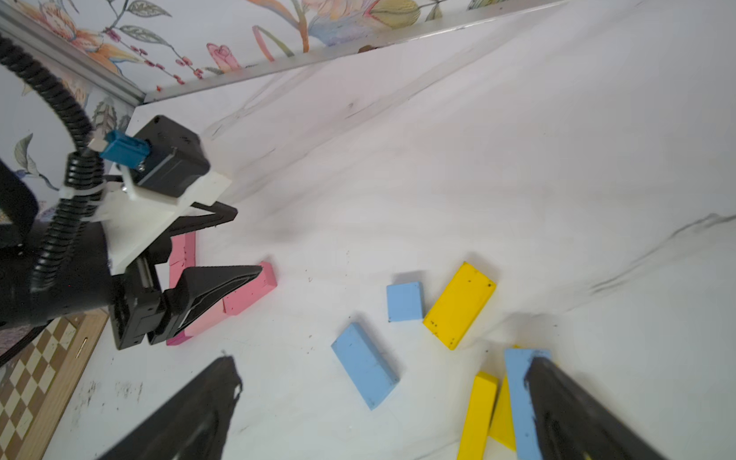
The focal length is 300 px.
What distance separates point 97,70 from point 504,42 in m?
0.717

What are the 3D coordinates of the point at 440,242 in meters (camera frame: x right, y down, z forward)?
(0.068, 0.009, 0.279)

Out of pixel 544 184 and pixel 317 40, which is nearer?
pixel 544 184

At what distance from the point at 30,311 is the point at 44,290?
1.2 cm

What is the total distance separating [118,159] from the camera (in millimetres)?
170

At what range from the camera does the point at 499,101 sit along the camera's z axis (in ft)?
0.949

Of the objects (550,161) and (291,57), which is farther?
(291,57)

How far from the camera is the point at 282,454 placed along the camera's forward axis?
290 mm

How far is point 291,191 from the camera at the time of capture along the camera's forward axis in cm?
37.0

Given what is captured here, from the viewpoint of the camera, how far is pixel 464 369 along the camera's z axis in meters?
0.245

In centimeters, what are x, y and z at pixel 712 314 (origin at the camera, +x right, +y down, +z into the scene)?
(22.7, 5.2, 19.2)

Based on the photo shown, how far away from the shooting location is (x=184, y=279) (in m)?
0.217

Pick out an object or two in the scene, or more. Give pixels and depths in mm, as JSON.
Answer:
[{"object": "blue brick", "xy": [521, 405], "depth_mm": 199}]

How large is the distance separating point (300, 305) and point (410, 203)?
0.152 m

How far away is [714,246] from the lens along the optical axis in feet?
0.653

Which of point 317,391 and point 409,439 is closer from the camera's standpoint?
point 409,439

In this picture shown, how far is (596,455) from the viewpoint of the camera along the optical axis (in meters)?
0.069

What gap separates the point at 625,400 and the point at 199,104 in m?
0.630
